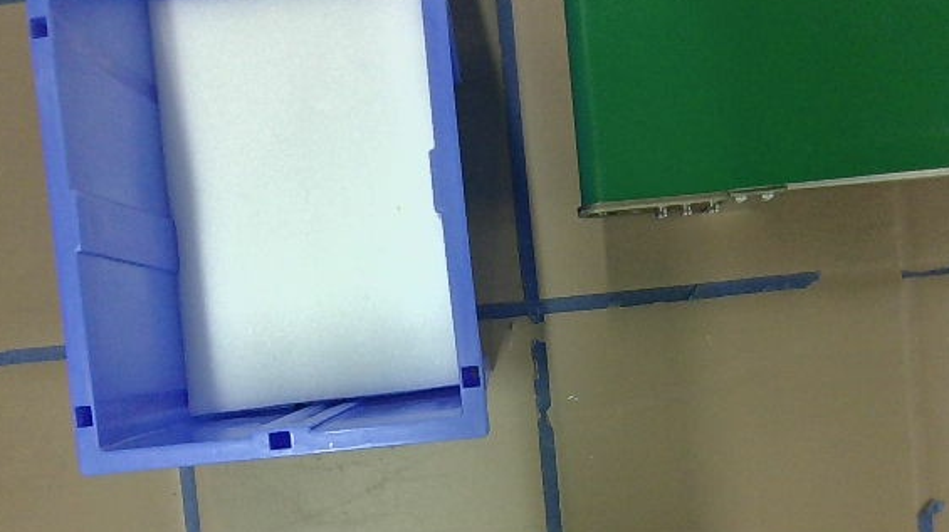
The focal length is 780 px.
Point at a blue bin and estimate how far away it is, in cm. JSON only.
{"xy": [115, 239], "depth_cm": 41.9}
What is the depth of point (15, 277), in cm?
52.2
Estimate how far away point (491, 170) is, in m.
0.503
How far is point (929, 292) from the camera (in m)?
0.496
